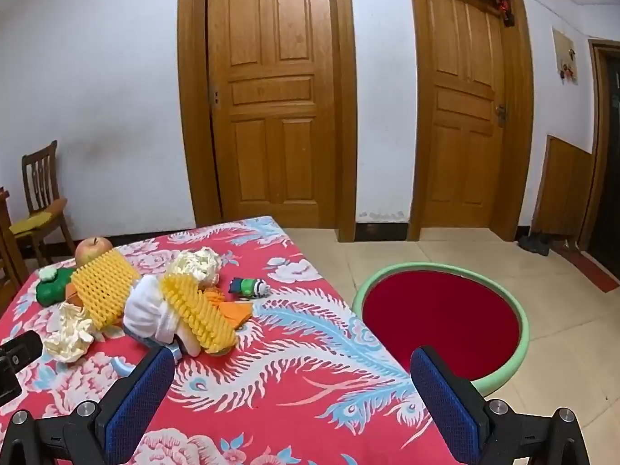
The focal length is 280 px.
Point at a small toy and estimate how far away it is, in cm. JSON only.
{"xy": [241, 286], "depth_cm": 32.8}
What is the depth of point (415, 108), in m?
1.305
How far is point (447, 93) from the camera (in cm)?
140.1
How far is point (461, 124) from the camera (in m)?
1.510
